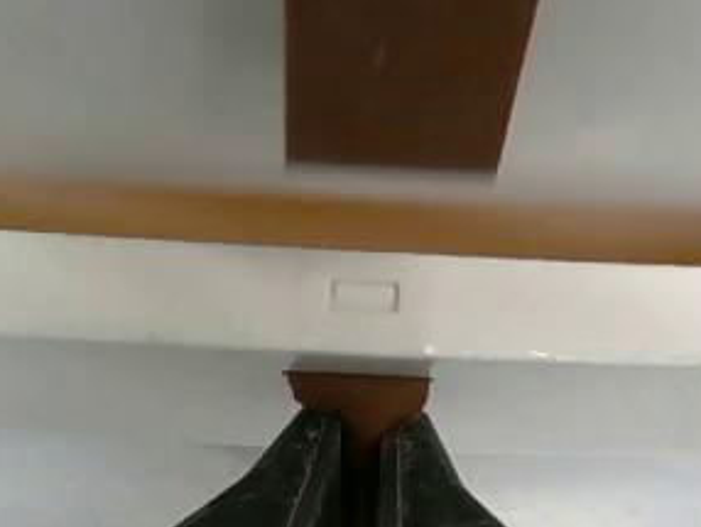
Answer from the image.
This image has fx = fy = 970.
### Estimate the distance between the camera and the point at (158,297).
13.0cm

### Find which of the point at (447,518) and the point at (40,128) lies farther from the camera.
the point at (40,128)

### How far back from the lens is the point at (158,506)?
25.9cm

